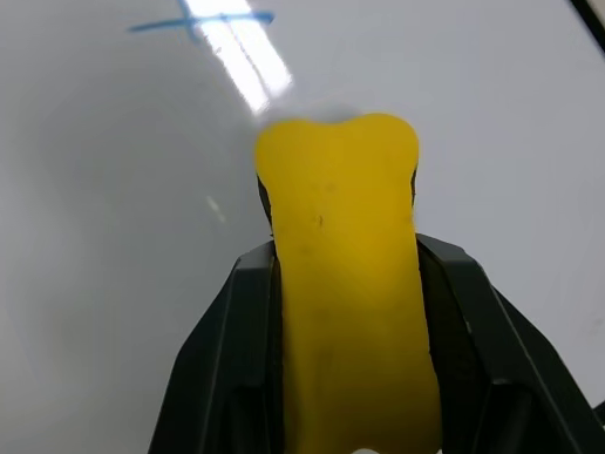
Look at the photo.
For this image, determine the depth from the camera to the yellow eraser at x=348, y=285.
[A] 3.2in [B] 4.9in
[A] 3.2in

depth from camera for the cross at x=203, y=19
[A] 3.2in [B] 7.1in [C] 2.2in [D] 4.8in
[D] 4.8in

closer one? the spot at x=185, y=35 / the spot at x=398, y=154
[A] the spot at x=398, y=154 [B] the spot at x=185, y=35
[A] the spot at x=398, y=154

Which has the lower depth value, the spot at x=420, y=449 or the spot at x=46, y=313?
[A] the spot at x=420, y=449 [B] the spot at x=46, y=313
[A] the spot at x=420, y=449

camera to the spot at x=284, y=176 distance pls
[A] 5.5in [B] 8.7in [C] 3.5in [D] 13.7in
[C] 3.5in

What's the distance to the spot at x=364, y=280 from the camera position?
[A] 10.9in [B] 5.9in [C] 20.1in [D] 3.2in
[D] 3.2in

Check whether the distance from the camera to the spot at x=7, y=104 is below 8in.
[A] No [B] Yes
[B] Yes

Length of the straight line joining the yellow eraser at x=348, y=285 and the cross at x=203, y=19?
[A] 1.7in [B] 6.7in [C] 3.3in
[C] 3.3in

